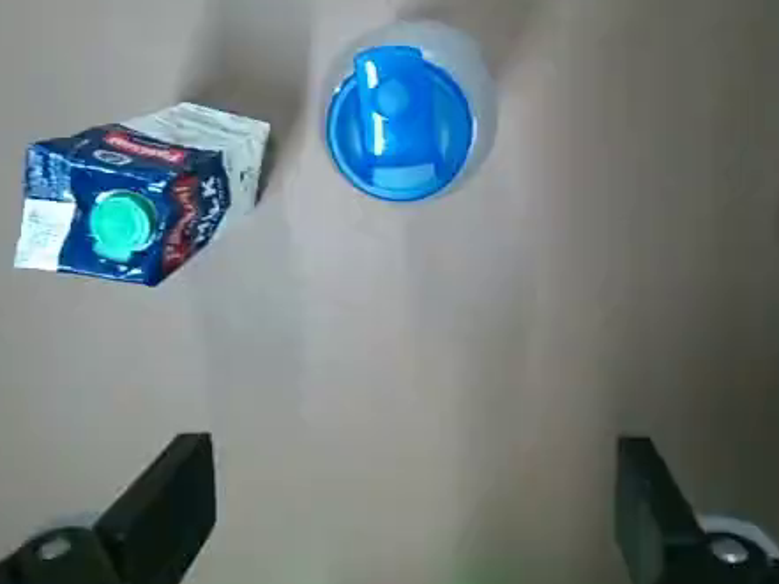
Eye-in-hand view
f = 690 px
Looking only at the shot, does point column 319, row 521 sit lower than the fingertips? Yes
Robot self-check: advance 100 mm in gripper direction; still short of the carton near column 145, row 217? Yes
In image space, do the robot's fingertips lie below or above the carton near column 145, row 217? Below
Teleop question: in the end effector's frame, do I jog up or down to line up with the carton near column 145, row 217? Up
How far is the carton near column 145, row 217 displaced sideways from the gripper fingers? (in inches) 6.2 in to the left
